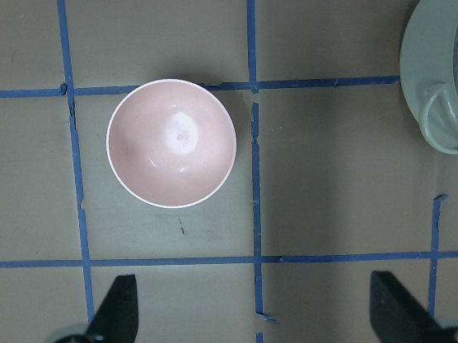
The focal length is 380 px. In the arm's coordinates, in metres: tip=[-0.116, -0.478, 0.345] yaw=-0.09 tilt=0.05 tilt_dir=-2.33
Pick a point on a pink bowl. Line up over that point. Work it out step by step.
Pink bowl: pixel (170, 139)
Where the gripper would land: (239, 152)
Gap right in the image ≈ -0.089 m
Gap up in the image ≈ 0.019 m
Image right, in the arm's axes = (cos(yaw), sin(yaw)) = (cos(-0.09), sin(-0.09)) = (0.996, -0.090)
Image up, in the arm's axes = (-sin(yaw), cos(yaw)) = (0.090, 0.996)
Move = gap right × image right + gap up × image up = -0.089 × (0.996, -0.090) + 0.019 × (0.090, 0.996) = (-0.087, 0.027) m
New position = tip + move = (-0.116, -0.478) + (-0.087, 0.027) = (-0.203, -0.451) m
Length of the move = √((-0.087)² + 0.027²) = 0.091 m
Already lined up (within 0.02 m)? 0.091 ≥ 0.02, so no
